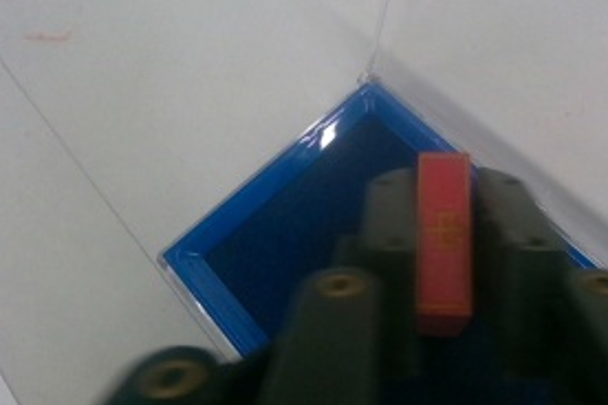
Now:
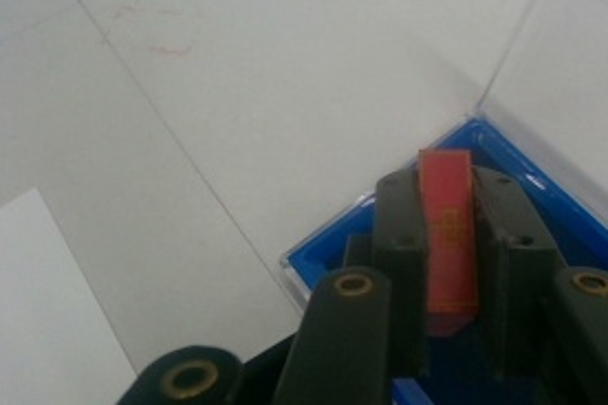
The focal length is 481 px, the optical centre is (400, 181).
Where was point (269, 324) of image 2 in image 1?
[157, 327]
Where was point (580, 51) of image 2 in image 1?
[493, 1]
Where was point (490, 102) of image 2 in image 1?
[395, 64]
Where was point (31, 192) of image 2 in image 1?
out of view
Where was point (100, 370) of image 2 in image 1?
out of view
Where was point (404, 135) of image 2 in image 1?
[301, 108]
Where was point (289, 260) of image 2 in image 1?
[163, 257]
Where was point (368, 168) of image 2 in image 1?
[263, 148]
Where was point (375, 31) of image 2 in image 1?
out of view
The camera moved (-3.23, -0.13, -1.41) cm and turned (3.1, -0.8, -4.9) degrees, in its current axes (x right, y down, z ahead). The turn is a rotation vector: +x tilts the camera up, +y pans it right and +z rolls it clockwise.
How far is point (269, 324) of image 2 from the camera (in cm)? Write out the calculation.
Same point in image 1: (157, 327)
Lens distortion: small
Without the rotation = (157, 327) rotated by (-3.1, 0.8, 4.9) degrees = (149, 333)
Parallax in x = 149 - 269 = -120 px
Pixels from centre = 149 - 400 = -251 px
Depth = (focal length * move right - pixels from centre * move ahead) / parallax = (481 * (-3.23) - (-251) * (-1.41)) / (-120) = (-1553.63 - 353.91) / (-120) = -1907.54 / (-120) = 15.9 cm
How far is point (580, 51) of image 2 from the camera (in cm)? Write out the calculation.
Same point in image 1: (493, 1)
Lens distortion: small
Without the rotation = (493, 1) rotated by (-3.1, 0.8, 4.9) degrees = (512, 38)
Parallax in x = 512 - 580 = -68 px
Pixels from centre = 512 - 400 = 112 px
Depth = (focal length * move right - pixels from centre * move ahead) / parallax = (481 * (-3.23) - 112 * (-1.41)) / (-68) = (-1553.63 - (-157.92)) / (-68) = -1395.71 / (-68) = 20.5 cm
